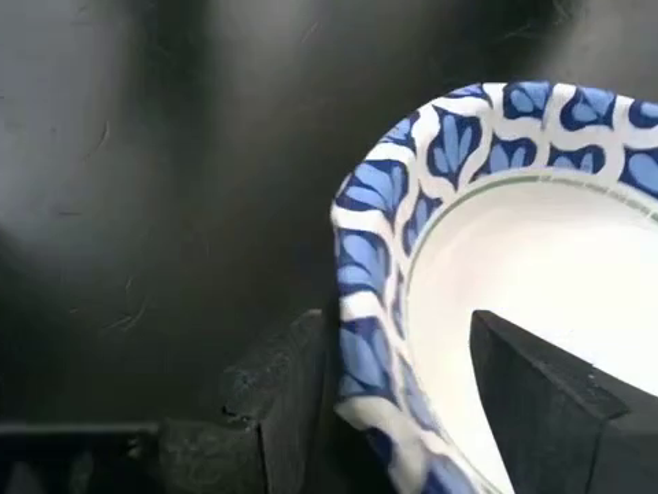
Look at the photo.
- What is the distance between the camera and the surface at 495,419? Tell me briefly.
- The surface at 495,419 lies at roughly 8.8cm from the camera.
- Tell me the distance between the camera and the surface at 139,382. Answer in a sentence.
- Seen from the camera, the surface at 139,382 lies at a depth of 13.9cm.
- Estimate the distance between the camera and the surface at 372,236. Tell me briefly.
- The camera is separated from the surface at 372,236 by 11.5cm.
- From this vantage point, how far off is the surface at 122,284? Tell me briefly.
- The surface at 122,284 appears at a camera distance of 15.7cm.
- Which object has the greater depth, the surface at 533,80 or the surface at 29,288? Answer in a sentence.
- Ranking the surface at 533,80 and the surface at 29,288 by depth, the farther comes out as the surface at 533,80.
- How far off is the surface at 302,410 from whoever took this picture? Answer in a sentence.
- From the look of it, the surface at 302,410 is 8.1cm from the camera.
